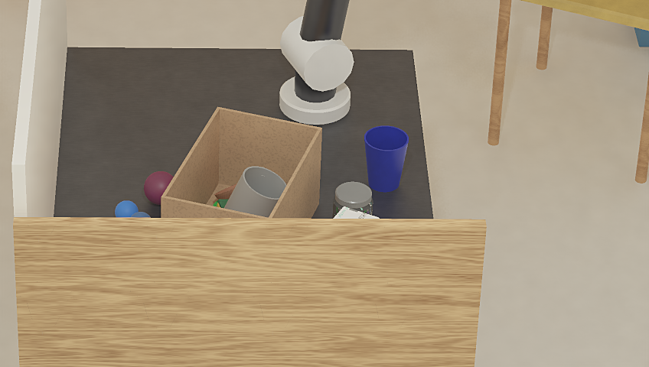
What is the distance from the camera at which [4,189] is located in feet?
20.04

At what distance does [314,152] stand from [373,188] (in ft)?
0.68

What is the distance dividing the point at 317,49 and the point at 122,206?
0.51 metres

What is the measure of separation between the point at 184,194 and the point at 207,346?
55.9cm

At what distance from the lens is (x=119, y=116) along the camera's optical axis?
4942 millimetres

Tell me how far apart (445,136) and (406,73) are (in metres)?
1.26

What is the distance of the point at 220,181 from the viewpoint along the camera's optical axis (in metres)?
4.76

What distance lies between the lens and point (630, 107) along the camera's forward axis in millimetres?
6487

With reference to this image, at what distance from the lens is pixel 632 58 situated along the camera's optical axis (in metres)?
6.68

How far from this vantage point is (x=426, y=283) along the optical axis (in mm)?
4003

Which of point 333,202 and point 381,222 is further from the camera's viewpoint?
point 333,202

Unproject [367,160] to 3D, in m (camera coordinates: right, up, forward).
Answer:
(0.080, 0.042, 4.744)

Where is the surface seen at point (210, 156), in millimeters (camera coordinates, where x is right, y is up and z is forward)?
(-209, 50, 4672)

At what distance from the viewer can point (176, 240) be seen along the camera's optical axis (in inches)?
154.94

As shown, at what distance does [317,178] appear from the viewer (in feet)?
15.36

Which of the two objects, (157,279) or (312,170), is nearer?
(157,279)

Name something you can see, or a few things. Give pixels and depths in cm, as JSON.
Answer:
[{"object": "ball", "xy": [157, 186], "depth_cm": 467.0}]

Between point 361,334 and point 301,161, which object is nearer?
point 361,334
